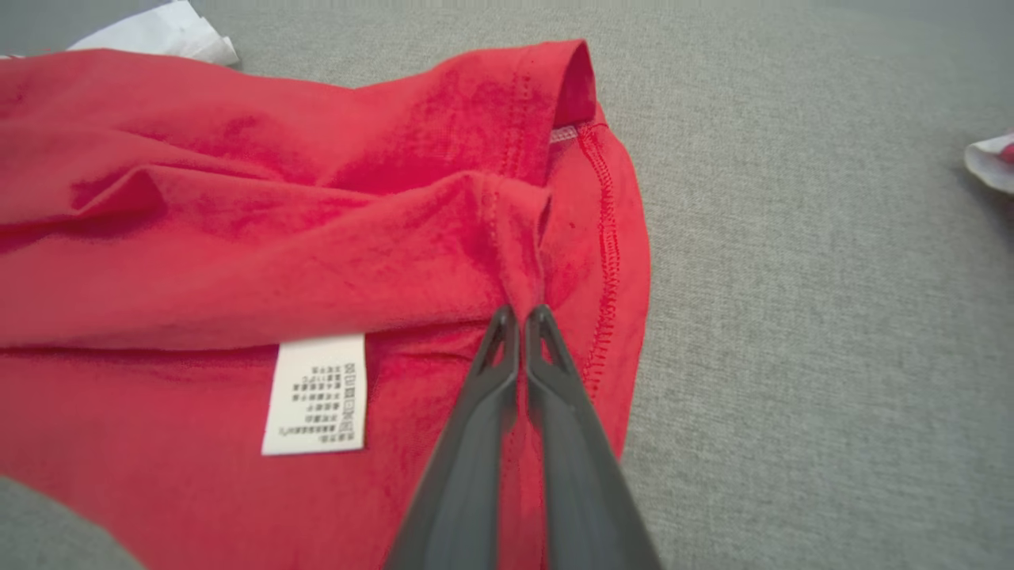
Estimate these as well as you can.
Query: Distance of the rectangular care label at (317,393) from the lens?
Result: 10 centimeters
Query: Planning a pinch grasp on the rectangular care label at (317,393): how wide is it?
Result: 3 centimeters
